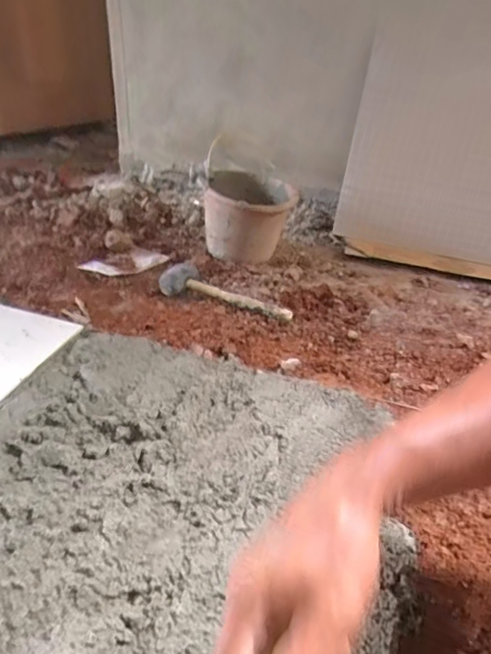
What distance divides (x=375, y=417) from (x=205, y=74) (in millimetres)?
1260

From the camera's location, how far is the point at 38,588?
47.9cm

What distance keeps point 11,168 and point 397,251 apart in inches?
60.03

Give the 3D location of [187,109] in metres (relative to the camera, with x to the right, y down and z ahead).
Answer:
(-0.202, -0.759, 1.562)

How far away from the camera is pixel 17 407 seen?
0.69 metres

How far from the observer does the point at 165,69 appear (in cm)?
147.9

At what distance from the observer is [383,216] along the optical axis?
1.32 m

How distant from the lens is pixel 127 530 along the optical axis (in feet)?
1.75

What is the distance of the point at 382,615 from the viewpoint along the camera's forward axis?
47.6 cm

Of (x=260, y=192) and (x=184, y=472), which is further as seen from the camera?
(x=260, y=192)

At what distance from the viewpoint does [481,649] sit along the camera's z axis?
47.7cm

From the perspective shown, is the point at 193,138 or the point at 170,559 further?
the point at 193,138

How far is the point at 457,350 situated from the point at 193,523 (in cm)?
67.1

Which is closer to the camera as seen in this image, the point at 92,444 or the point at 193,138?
the point at 92,444

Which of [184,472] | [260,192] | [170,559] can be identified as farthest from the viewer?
[260,192]

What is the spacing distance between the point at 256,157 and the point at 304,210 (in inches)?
9.56

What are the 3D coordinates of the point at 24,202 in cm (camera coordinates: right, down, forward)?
(-70.9, -39.8, 144.0)

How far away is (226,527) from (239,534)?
0.02m

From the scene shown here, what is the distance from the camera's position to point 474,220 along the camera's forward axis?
1254 mm

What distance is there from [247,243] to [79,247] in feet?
1.49

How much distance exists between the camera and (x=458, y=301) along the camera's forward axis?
110.6 cm

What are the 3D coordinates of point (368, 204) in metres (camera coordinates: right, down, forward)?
(0.367, -0.365, 1.336)

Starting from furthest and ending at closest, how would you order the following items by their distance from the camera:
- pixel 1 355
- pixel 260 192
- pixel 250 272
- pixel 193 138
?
pixel 193 138, pixel 260 192, pixel 250 272, pixel 1 355
